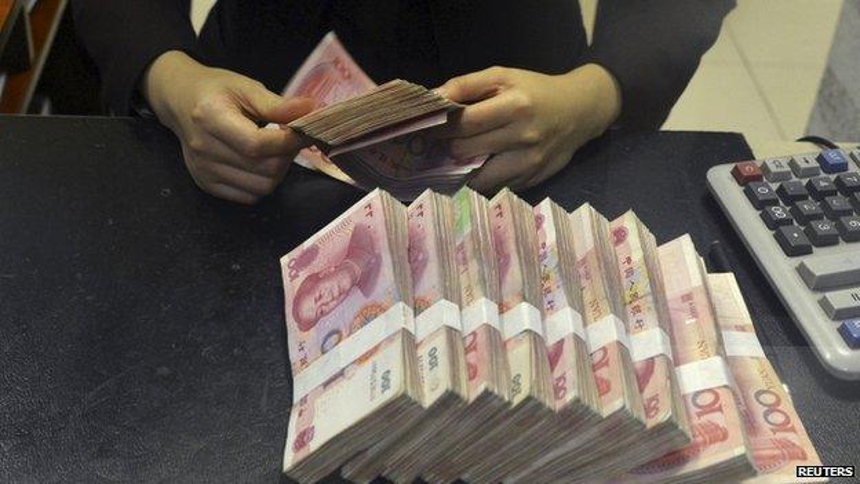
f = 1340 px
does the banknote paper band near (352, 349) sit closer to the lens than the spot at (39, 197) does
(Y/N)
Y
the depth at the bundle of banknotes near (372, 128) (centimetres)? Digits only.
85
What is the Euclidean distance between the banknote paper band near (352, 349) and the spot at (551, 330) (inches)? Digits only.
5
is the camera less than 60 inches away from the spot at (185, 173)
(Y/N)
Y
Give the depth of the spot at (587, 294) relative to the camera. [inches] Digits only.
31
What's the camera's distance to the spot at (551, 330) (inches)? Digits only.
30
